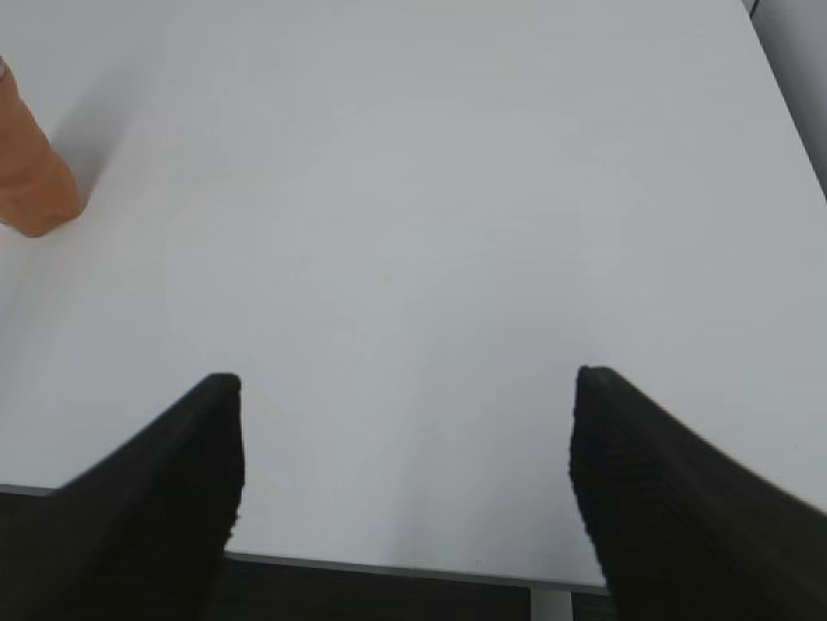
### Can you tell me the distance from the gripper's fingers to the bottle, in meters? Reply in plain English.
The Euclidean distance from the gripper fingertips to the bottle is 0.369 meters.

